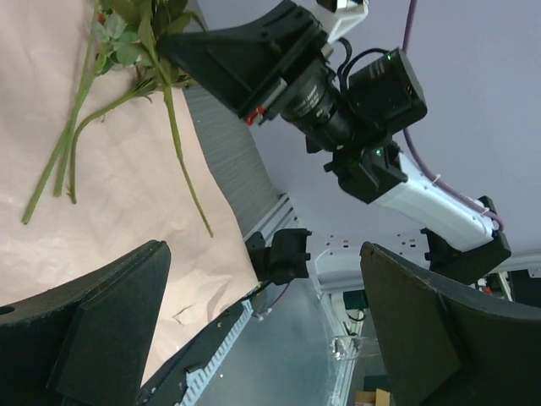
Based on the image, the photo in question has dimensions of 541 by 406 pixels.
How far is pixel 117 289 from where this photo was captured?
0.10m

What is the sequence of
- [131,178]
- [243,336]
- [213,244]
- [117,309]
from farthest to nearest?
[243,336], [213,244], [131,178], [117,309]

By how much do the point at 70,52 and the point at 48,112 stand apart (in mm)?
102

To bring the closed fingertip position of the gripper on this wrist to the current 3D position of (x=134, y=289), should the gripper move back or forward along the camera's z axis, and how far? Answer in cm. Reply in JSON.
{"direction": "back", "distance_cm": 4.1}

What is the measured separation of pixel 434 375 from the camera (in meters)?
0.08

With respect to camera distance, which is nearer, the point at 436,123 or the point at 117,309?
the point at 117,309

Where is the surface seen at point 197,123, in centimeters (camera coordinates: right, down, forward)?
(-14.2, -15.7, 63.8)

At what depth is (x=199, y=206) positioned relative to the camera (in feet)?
1.88

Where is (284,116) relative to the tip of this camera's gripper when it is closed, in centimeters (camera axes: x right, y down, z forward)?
(1.6, -10.2, 16.5)

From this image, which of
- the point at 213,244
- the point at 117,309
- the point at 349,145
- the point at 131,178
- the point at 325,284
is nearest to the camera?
the point at 117,309

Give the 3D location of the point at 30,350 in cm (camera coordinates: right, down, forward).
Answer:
(-4.5, 2.7, 6.1)

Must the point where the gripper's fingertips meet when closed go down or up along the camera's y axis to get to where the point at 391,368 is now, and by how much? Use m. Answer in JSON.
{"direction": "down", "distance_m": 0.037}

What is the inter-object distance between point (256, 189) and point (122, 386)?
68.1 cm

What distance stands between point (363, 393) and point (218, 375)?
10.618 feet

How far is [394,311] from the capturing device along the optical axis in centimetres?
10.8

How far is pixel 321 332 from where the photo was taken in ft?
2.93

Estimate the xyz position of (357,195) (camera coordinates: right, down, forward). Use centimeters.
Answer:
(9.8, -1.0, 37.9)

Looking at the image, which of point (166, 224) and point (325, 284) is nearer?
point (166, 224)

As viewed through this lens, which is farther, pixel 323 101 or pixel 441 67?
pixel 441 67

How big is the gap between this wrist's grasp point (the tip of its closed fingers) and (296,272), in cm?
43.2

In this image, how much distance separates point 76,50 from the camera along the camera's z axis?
17.34 inches

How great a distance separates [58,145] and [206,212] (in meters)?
0.26

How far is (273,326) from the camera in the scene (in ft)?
2.29

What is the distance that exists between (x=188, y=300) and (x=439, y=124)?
61.2 cm

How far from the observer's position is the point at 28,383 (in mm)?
64

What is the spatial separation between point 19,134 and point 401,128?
40.2 centimetres

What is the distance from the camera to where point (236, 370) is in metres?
0.56
